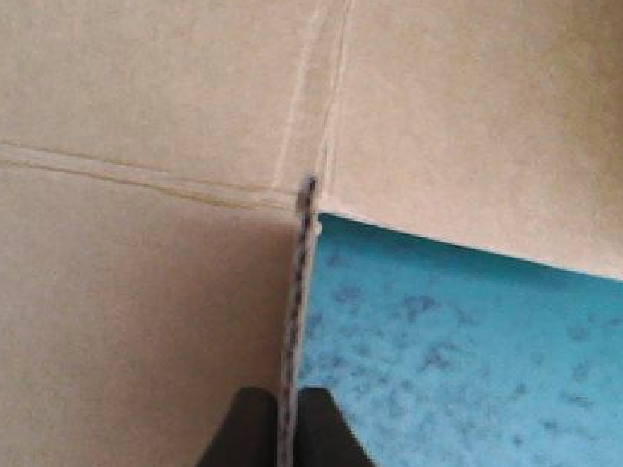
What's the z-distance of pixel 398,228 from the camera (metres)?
I'd estimate 0.206 metres.
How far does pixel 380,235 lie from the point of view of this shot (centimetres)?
Estimated at 21.1 centimetres.
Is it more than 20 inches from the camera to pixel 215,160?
No
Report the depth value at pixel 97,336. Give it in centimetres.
18.3 centimetres.
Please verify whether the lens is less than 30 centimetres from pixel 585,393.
Yes
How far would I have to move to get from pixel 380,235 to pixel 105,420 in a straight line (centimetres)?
~8.9 centimetres
